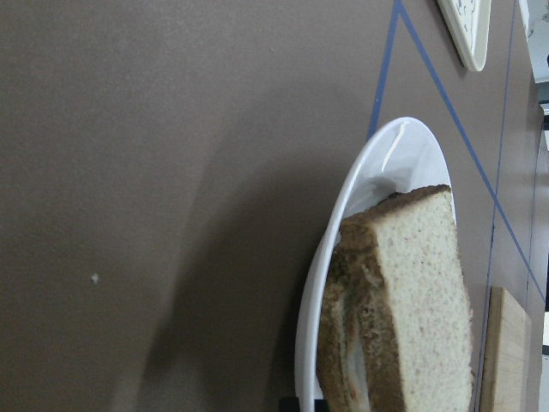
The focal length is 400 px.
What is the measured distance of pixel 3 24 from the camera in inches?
4.03

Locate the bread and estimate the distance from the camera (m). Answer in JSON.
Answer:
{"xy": [421, 291], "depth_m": 0.188}

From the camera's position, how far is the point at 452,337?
8.27 inches

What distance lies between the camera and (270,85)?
7.29 inches

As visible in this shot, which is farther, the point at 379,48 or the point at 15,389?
the point at 379,48

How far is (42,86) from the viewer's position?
0.110 meters

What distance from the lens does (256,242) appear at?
0.180 meters

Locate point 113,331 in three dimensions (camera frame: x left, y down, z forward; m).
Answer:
(0.052, 0.040, 0.128)

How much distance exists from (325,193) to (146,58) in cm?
12.1

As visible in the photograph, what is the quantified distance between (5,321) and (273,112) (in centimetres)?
13.1

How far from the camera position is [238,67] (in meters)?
0.169

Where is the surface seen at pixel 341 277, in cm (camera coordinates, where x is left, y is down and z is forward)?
(-2.9, 3.0, 17.3)

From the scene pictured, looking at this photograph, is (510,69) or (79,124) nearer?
(79,124)

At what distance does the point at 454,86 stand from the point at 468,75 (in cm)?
6.0

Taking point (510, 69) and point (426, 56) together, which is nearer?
point (426, 56)

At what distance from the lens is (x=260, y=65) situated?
17.9 cm

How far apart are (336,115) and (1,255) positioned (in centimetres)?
17.9

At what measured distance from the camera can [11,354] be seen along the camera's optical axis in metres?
0.106
